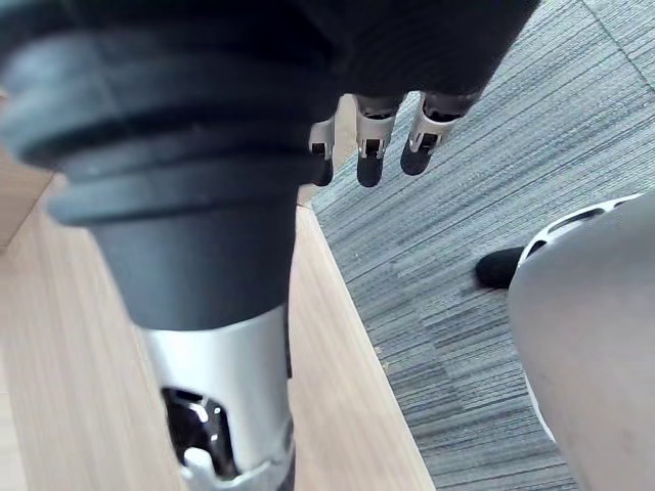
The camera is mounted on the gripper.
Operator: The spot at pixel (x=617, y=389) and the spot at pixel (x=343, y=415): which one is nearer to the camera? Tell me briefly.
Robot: The closer one is the spot at pixel (x=617, y=389).
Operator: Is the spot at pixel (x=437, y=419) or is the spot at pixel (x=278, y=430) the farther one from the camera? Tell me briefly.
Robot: The spot at pixel (x=437, y=419).
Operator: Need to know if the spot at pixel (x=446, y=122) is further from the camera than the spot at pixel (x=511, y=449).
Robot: no
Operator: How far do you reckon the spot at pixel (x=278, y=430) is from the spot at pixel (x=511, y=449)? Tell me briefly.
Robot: 644 mm or so.
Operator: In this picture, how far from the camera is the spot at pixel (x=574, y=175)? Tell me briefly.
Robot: I'd say 498 mm.
